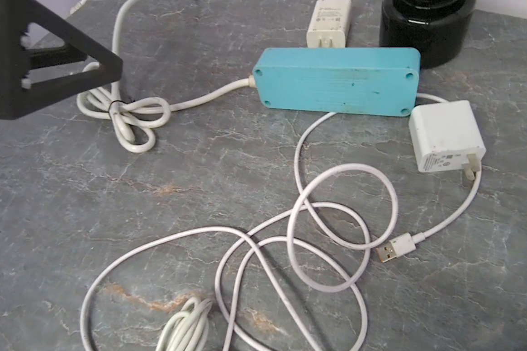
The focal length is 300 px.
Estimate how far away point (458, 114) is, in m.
0.26
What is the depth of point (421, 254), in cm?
23.9
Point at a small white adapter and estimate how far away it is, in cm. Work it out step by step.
Position in the image: (330, 18)
Endpoints: (310, 23), (349, 23)
Size in pixels = 349 − 310 = 39 px
Real size ≈ 4.4 cm
Distance = focal length × real size ÷ size in pixels = 300 × 4.4 ÷ 39 = 33.8 cm
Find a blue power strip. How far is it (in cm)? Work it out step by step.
Position in the image: (348, 80)
Endpoints: (255, 81), (418, 81)
Size in pixels = 418 − 255 = 163 px
Real size ≈ 15.1 cm
Distance = focal length × real size ÷ size in pixels = 300 × 15.1 ÷ 163 = 27.8 cm
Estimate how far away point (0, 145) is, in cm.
39.6
